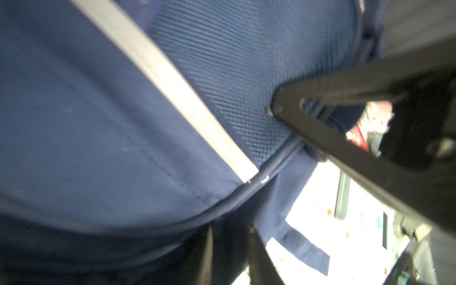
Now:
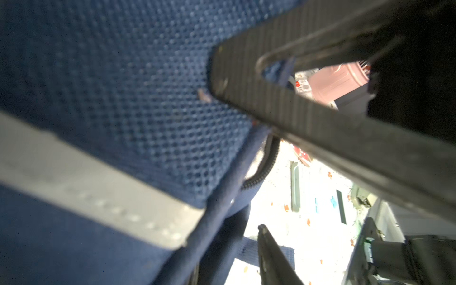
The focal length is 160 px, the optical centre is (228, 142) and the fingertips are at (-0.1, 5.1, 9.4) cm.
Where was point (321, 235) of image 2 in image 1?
[358, 251]
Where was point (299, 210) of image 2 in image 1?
[343, 218]
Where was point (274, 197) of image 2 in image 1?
[320, 197]
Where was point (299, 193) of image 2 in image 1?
[347, 202]
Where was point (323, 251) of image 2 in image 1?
[357, 269]
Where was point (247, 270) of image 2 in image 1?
[284, 261]
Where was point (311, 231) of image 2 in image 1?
[350, 244]
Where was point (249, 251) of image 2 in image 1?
[291, 239]
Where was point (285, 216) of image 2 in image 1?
[328, 220]
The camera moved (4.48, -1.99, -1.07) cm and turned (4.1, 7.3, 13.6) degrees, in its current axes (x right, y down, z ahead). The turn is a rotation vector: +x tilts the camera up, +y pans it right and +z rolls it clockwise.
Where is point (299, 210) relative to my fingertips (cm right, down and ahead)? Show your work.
Same point in image 1: (343, 218)
Lens distortion: small
Without the rotation = (343, 218) rotated by (-4.1, -7.3, -13.6) degrees = (332, 200)
Disparity in x = 332 − 299 = 33 px
Pixels from centre = 332 − 228 = 104 px
Depth = (focal length × move right − pixels from centre × move ahead) ÷ disparity = (160 × 4.48 − 104 × (-1.07)) ÷ 33 = (716.8 − (-111.28)) ÷ 33 = 828.08 ÷ 33 = 25.1 cm
Right of the camera ≈ 11.2 cm
Down from the camera ≈ 10.1 cm
Offset = (right, down, depth) − fingertips = (11.2, 10.1, 25.1) − (-0.1, 5.1, 9.4) = (11.3, 5.0, 15.7) cm
Would the fingertips close on that exact spot? no
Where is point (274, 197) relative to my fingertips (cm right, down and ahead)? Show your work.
Same point in image 1: (320, 197)
Lens distortion: small
Without the rotation = (320, 197) rotated by (-4.1, -7.3, -13.6) degrees = (307, 186)
Disparity in x = 307 − 274 = 33 px
Pixels from centre = 307 − 228 = 79 px
Depth = (focal length × move right − pixels from centre × move ahead) ÷ disparity = (160 × 4.48 − 79 × (-1.07)) ÷ 33 = (716.8 − (-84.53)) ÷ 33 = 801.33 ÷ 33 = 24.3 cm
Right of the camera ≈ 7.0 cm
Down from the camera ≈ 7.9 cm
Offset = (right, down, depth) − fingertips = (7.0, 7.9, 24.3) − (-0.1, 5.1, 9.4) = (7.1, 2.8, 14.9) cm
Would the fingertips close on that exact spot? no
